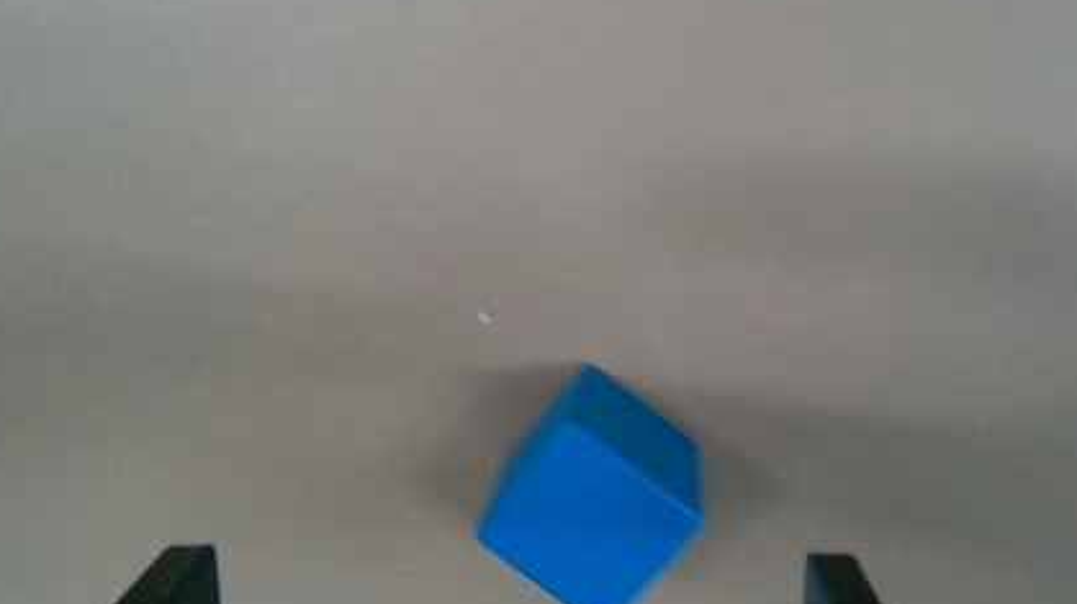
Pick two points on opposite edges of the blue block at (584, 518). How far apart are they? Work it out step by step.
True span ≈ 6.5 cm
Endpoints: (536, 582), (662, 416)
Apparent span = √((662 − 536)² + (582 − 416)²) = 208 px
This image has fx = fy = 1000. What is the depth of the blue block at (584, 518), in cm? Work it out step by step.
Depth = focal length × true span / apparent span = 1000 × 6.5 / 208 = 31.2 cm
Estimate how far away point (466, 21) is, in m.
0.31
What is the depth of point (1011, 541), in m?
0.33
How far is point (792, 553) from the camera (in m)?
0.34
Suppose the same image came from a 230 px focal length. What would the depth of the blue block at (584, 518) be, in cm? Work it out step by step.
Depth = focal length × true span / apparent span = 230 × 6.5 / 208 = 7.2 cm
